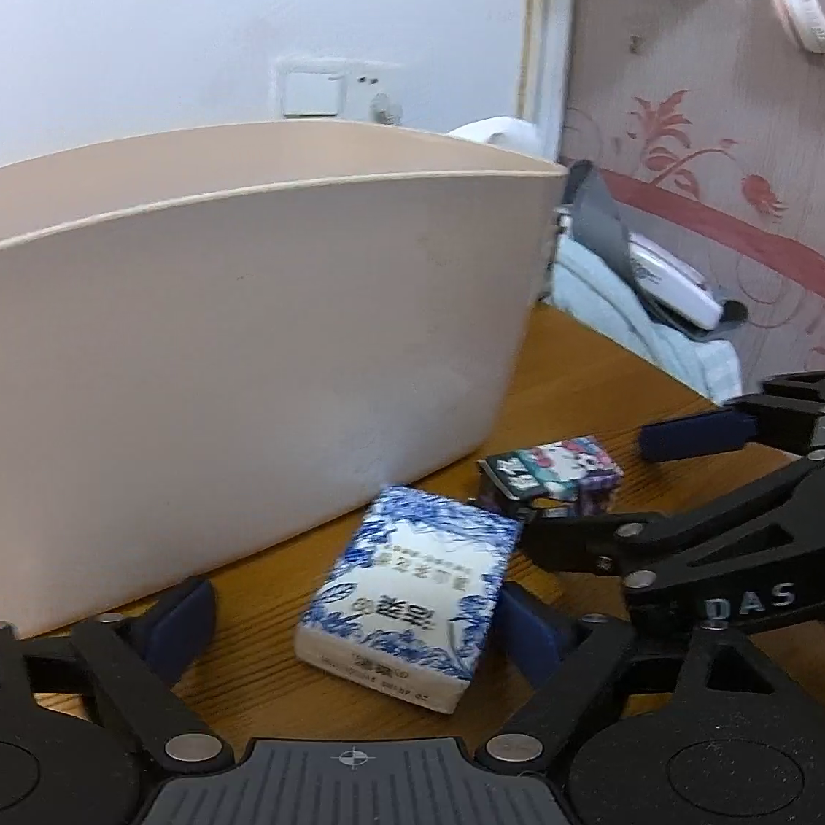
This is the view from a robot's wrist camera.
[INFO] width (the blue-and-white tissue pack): 4.5 cm
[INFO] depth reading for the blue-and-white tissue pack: 13.4 cm
